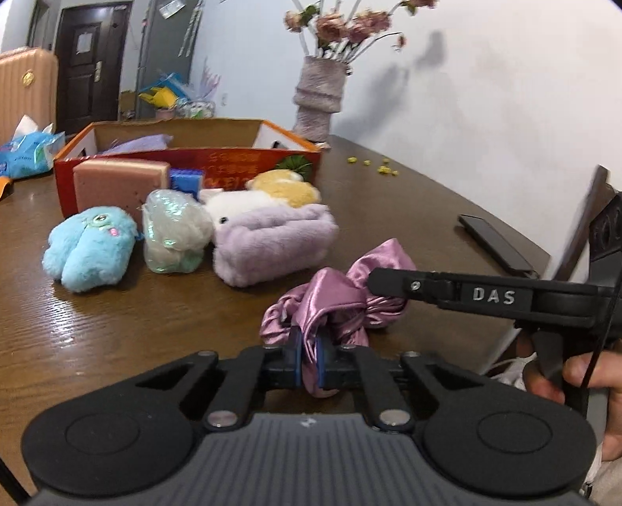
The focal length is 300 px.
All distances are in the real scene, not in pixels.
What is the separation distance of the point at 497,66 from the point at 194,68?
9.136 ft

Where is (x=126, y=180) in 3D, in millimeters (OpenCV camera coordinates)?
(-161, -64, 216)

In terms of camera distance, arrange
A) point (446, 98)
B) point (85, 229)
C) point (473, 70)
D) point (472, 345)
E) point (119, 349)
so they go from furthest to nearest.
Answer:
point (446, 98) > point (473, 70) > point (472, 345) > point (85, 229) > point (119, 349)

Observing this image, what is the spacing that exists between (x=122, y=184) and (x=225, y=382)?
0.738ft

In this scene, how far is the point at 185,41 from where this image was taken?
220.1 centimetres

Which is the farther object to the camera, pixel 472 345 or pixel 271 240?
pixel 472 345

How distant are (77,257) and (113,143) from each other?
339mm

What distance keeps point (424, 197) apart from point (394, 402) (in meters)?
0.55

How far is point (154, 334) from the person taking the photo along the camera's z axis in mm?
168

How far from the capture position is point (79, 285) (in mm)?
166

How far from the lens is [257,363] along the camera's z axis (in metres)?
0.09

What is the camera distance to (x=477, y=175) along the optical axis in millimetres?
626

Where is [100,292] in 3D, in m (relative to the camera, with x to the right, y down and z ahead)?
(-0.161, 0.029, 0.182)

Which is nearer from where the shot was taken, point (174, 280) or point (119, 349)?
point (119, 349)

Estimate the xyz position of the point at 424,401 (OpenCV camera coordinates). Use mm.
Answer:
(31, 40, 69)

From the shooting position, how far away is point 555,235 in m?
0.49

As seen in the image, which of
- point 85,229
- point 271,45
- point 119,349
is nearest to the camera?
point 119,349

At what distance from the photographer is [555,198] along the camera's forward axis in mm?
472

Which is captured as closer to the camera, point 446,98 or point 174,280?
point 174,280

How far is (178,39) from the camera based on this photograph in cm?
214.7

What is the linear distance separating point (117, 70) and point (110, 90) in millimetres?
315

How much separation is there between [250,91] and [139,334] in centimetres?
166.5

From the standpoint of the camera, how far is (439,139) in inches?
27.14
